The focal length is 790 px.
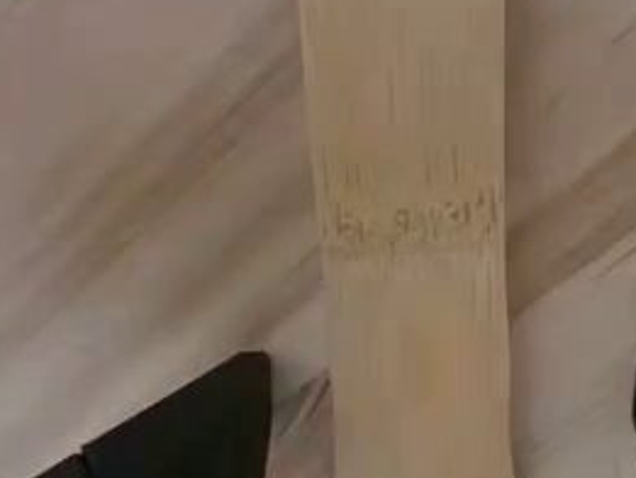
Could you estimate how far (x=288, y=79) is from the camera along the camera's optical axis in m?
0.09

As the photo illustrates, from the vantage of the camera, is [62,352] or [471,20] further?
[62,352]

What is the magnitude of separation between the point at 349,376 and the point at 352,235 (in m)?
0.02

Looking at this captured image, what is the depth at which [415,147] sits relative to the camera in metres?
0.09

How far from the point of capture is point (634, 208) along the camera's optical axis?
8.9 cm

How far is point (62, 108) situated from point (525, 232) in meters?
0.06

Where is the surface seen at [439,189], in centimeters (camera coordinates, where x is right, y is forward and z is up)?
(1.4, 8.7, 0.6)

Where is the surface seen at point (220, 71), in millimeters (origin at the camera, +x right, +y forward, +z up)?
(-10, 88, 18)

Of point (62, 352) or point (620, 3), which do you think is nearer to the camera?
point (620, 3)

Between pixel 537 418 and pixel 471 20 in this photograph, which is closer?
pixel 471 20

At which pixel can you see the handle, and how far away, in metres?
(395, 179), 0.088 metres

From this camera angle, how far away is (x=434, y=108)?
0.277 ft

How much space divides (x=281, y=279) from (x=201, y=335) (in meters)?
0.01

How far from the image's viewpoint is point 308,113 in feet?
0.29

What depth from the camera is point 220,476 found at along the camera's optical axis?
0.08 m

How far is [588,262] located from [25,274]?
69mm

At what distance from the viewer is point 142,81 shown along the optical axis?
9.0 cm

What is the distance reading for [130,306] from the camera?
0.332 ft
